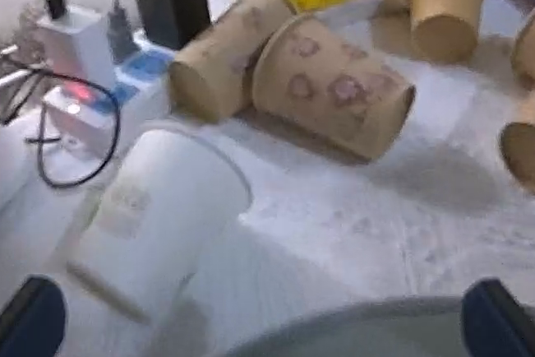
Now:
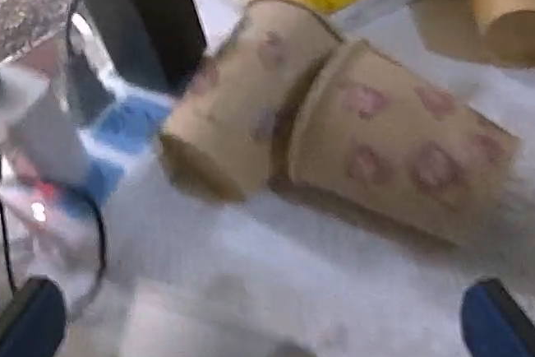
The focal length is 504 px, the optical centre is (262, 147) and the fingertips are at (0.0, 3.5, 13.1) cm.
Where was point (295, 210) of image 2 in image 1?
[256, 134]
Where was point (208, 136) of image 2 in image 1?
[202, 63]
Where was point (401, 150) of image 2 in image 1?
[325, 78]
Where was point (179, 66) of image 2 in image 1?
[189, 32]
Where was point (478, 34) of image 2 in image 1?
[410, 33]
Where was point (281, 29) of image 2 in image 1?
[260, 6]
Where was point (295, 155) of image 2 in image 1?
[256, 82]
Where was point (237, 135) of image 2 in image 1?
[221, 67]
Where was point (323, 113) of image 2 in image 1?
[276, 52]
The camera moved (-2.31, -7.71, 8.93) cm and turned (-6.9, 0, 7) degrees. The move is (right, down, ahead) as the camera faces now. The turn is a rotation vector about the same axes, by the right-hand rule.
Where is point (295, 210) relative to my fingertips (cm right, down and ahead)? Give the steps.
In image 1: (256, 134)
Lens distortion: small
With the camera's turn undone = (256, 134) rotated by (6.9, 0, -7) degrees = (251, 74)
Parallax in y = 74 - 210 = -136 px
Pixels from centre = 74 - 147 = -73 px
Depth = (focal length · move down - pixels from centre · move ahead) / parallax = (504 · (-7.71) - (-73) · 8.93) / (-136) = (-3885.84 - (-651.89)) / (-136) = -3233.95 / (-136) = 23.8 cm
Right of the camera = (x - centre x) · depth / focal length = (295 - 262) · 23.8 / 504 = 1.6 cm
Down from the camera = (y - centre y) · depth / focal length = (210 - 147) · 23.8 / 504 = 3.0 cm
From the fingertips = (right, down, depth) - fingertips = (1.6, 3.0, 23.8) - (0.0, 3.5, 13.1) = (1.6, -0.5, 10.7) cm
If I closed now, would that point be between the fingertips? no
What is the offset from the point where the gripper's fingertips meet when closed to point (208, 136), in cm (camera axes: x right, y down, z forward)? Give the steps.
In image 1: (202, 63)
Lens distortion: small
With the camera's turn undone = (202, 63) rotated by (6.9, 0, -7) degrees = (187, 7)
Parallax in y = 7 - 136 = -129 px
Pixels from centre = 7 - 147 = -140 px
Depth = (focal length · move down - pixels from centre · move ahead) / parallax = (504 · (-7.71) - (-140) · 8.93) / (-129) = (-3885.84 - (-1250.2)) / (-129) = -2635.64 / (-129) = 20.4 cm
Right of the camera = (x - centre x) · depth / focal length = (208 - 262) · 20.4 / 504 = -2.2 cm
Down from the camera = (y - centre y) · depth / focal length = (136 - 147) · 20.4 / 504 = -0.4 cm
From the fingertips = (right, down, depth) - fingertips = (-2.2, -0.4, 20.4) - (0.0, 3.5, 13.1) = (-2.2, -3.9, 7.3) cm
If I closed now, would that point be between the fingertips? no
